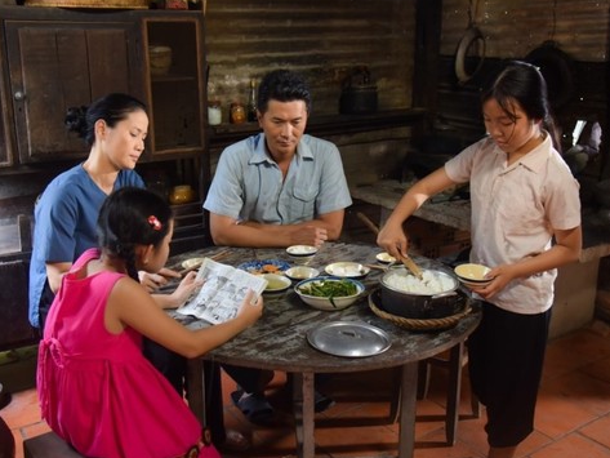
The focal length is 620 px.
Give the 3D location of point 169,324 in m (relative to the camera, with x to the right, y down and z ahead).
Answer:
(-0.51, 0.36, 2.31)

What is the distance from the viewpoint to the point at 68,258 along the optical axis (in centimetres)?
312

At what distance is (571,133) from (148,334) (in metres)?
4.59

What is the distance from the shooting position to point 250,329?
262cm

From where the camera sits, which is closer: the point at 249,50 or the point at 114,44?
the point at 114,44

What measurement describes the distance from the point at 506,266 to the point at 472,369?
713 mm

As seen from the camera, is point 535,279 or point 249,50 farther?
point 249,50

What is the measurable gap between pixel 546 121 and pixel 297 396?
1.81 m

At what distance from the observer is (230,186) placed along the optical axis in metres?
3.58

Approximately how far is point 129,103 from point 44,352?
1368mm

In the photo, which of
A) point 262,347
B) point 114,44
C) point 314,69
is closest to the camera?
point 262,347

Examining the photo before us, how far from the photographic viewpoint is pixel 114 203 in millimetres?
2363

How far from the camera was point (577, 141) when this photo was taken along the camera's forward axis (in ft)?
16.8

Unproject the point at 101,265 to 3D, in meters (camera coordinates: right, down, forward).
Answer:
(-0.81, 0.14, 2.44)

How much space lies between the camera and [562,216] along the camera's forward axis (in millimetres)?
2677

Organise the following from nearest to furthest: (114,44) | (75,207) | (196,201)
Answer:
(75,207)
(114,44)
(196,201)

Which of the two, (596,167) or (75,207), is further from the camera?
(596,167)

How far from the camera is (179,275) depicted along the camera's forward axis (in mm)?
3126

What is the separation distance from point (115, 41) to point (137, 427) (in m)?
3.01

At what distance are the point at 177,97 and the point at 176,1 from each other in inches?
29.1

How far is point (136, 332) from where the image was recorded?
2.45 metres

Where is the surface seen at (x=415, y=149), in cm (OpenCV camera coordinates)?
(121, -88, 672)

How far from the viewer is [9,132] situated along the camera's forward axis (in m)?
4.18
